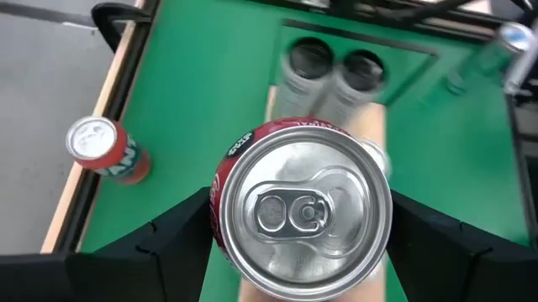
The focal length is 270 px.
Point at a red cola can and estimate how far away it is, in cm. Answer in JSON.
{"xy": [103, 148], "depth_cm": 30.9}
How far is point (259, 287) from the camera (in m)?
0.081
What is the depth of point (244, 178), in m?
0.083
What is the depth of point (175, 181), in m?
0.432
